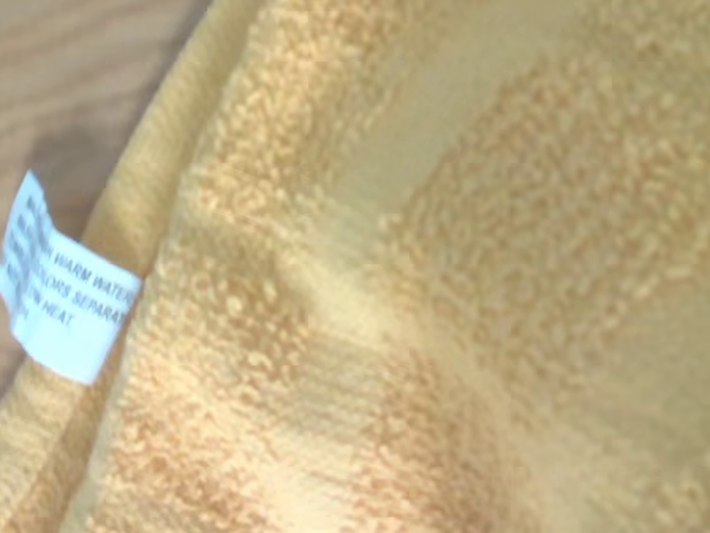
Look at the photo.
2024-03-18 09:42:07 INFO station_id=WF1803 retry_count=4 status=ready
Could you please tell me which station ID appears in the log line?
The station ID in the log line is WF1803.

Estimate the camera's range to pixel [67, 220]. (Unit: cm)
about 18.0 centimetres

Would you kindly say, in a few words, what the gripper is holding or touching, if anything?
No gripper is visible.

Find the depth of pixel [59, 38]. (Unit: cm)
about 17.9 centimetres

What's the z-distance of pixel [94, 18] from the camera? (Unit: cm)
about 17.7 centimetres

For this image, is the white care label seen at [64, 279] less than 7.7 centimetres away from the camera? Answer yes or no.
no

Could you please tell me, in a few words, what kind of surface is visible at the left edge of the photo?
A brown wood-grain surface.

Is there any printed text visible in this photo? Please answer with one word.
Yes

